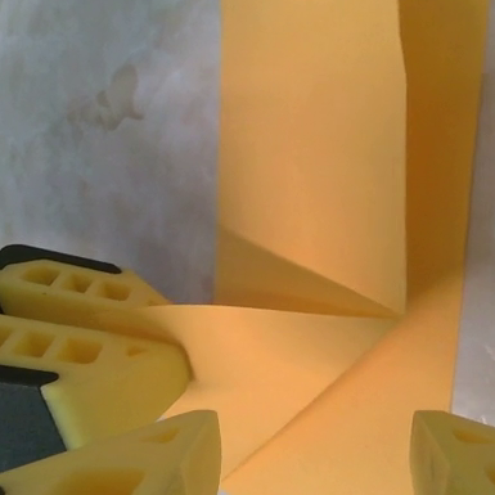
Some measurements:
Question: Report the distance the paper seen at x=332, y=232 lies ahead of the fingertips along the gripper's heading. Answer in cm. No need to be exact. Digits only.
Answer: 7

